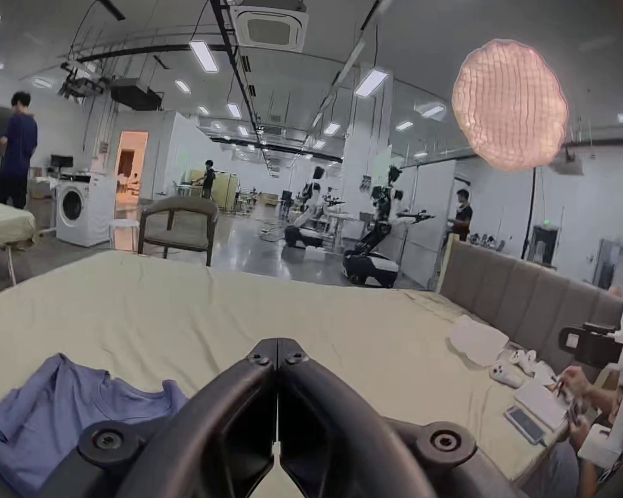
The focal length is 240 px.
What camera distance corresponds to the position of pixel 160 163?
19.865ft

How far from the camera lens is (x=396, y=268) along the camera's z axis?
10.019 ft

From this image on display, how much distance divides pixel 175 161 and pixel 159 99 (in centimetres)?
209.9

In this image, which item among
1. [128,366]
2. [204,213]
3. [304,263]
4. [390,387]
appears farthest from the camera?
[304,263]

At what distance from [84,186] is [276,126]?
733.5 cm

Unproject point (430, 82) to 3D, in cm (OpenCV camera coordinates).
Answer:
(373.0, -477.5, 560.2)

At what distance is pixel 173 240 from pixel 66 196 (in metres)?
1.90

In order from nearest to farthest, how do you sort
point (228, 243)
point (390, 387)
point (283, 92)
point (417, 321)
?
point (390, 387), point (417, 321), point (228, 243), point (283, 92)

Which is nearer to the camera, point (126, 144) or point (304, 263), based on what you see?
point (304, 263)

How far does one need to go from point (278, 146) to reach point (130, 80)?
5.18 m

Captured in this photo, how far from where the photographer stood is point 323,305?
1.02 m

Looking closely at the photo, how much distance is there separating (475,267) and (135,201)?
26.568 ft

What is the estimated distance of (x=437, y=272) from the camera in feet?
10.06

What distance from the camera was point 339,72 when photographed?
6.08 metres

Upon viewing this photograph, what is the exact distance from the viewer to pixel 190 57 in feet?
16.31

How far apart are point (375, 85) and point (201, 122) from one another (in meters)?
6.15

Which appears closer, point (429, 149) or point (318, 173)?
point (318, 173)

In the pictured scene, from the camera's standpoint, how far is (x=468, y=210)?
416.2 cm

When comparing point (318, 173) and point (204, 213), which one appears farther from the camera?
point (318, 173)

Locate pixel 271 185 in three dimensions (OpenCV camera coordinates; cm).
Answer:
(-129.4, -208.0, 777.2)

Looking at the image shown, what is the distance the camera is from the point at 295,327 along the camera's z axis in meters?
0.79

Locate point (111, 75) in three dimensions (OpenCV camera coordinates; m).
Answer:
(-5.754, -5.170, 4.237)

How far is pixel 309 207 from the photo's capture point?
4.46m
